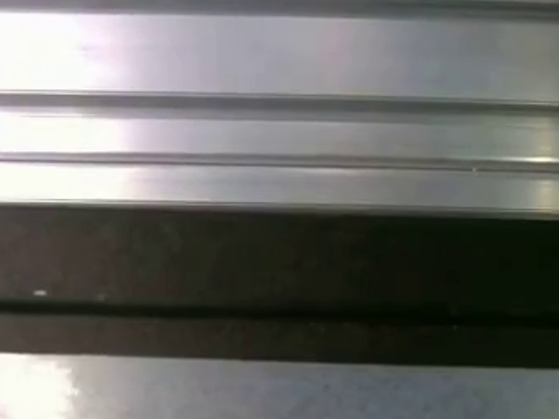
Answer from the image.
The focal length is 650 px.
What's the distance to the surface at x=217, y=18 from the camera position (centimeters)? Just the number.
24.7
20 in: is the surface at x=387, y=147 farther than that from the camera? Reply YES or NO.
NO
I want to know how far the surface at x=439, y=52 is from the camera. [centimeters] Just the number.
24.1
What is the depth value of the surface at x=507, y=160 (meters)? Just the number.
0.235
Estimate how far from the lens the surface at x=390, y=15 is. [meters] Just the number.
0.244
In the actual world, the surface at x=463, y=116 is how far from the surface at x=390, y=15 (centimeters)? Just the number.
4.6
